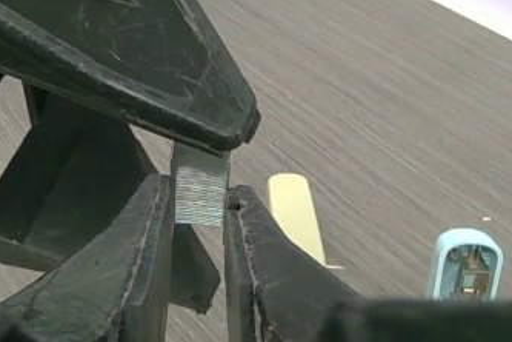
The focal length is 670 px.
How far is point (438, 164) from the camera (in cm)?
50.5
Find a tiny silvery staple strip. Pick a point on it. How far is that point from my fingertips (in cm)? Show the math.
Where the fingertips would meet: pixel (196, 199), depth ≈ 14.9 cm
Tiny silvery staple strip: pixel (199, 168), depth ≈ 13.9 cm
Ahead = object depth - fingertip depth = 13.9 - 14.9 = -1.0 cm
Right of the fingertips ≈ 0.1 cm
Down from the fingertips ≈ -0.8 cm
Straight-line distance = sqrt(ahead^2 + right^2 + down^2) = sqrt((-1.0)^2 + 0.1^2 + (-0.8)^2) = 1.3 cm
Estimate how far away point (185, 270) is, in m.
0.196
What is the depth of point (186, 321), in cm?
40.0
